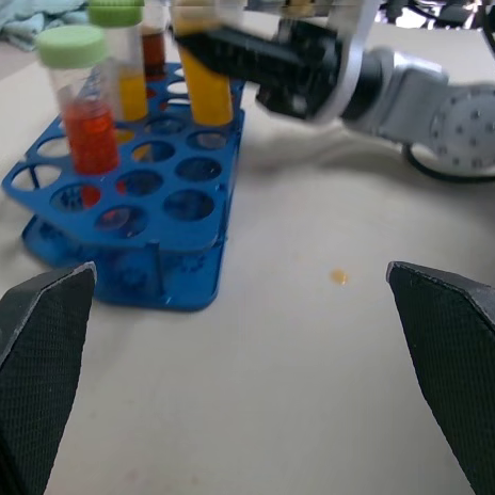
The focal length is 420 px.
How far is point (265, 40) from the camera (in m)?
0.254
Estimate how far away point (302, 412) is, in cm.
18.0
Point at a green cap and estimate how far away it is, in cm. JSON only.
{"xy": [66, 47], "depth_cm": 19.4}
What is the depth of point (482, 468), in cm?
6.9
